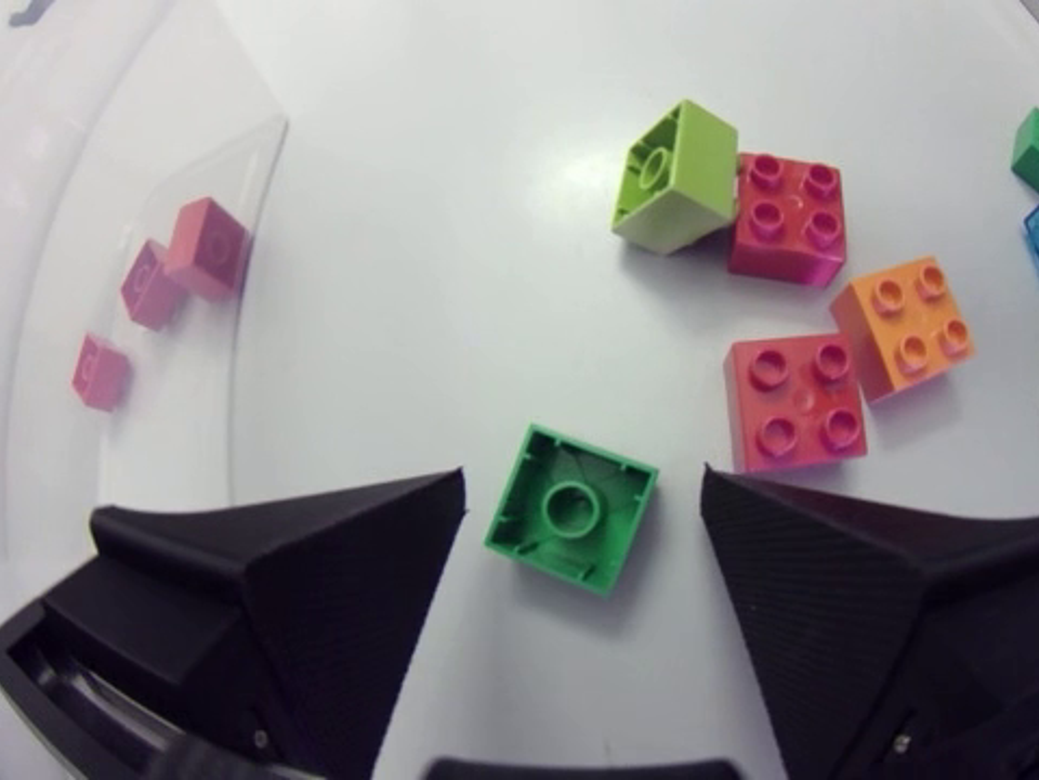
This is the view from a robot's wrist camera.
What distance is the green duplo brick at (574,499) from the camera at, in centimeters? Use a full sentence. The estimated depth of the green duplo brick at (574,499) from the camera is 11.3 centimeters.
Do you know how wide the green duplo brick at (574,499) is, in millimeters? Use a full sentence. The span of the green duplo brick at (574,499) from edge to edge is 31 millimeters.
